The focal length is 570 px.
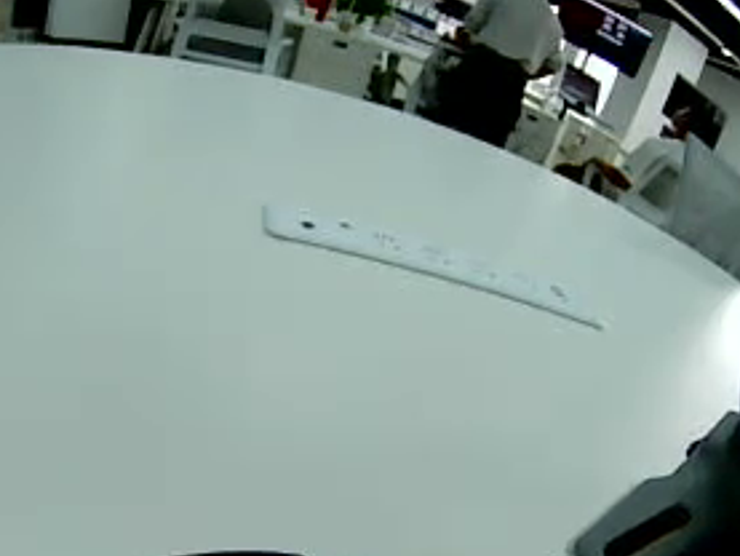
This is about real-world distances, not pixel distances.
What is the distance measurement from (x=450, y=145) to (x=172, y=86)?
1.277 feet

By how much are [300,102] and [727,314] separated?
2.297ft

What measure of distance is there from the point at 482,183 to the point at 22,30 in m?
5.038

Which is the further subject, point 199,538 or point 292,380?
point 292,380

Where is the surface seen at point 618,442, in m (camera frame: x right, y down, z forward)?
(0.158, 0.092, 0.320)

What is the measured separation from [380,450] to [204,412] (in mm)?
77

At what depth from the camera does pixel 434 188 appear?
1.937 ft

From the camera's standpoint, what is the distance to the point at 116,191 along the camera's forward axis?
0.353m

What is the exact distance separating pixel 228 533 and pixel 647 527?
136 millimetres

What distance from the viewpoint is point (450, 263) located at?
1.421 ft

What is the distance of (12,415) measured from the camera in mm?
177

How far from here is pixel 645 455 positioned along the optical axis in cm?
32.1

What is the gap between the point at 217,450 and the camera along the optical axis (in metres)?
0.202

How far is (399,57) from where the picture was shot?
138.08 inches

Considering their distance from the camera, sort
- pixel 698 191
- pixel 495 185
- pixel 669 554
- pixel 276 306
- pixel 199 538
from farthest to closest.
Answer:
pixel 698 191 → pixel 495 185 → pixel 276 306 → pixel 199 538 → pixel 669 554

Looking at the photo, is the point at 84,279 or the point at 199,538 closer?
the point at 199,538

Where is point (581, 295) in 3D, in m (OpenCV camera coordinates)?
(0.195, 0.008, 0.502)

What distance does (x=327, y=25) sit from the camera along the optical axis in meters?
3.192

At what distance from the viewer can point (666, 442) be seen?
347 mm

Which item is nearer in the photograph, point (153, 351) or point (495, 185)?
point (153, 351)

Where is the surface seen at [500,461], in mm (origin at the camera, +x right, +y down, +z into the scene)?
(65, 85, 260)

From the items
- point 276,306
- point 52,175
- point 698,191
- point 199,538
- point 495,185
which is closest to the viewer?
point 199,538

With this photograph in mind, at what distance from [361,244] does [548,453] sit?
0.638 feet
